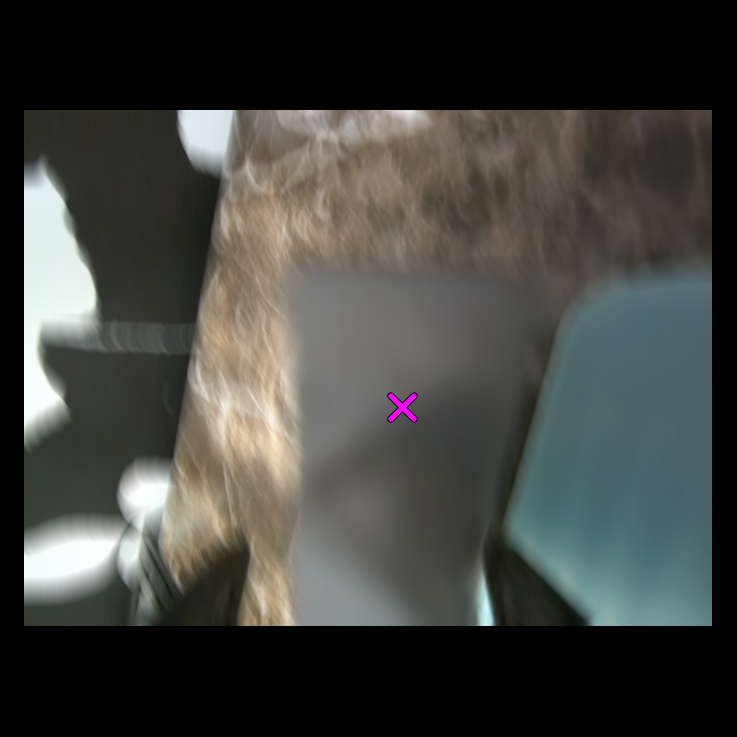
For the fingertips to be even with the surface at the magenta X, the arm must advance 6.3 centimetres.
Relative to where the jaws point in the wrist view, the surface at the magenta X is 1.2 centimetres up.
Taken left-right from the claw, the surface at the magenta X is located 1.9 centimetres right.
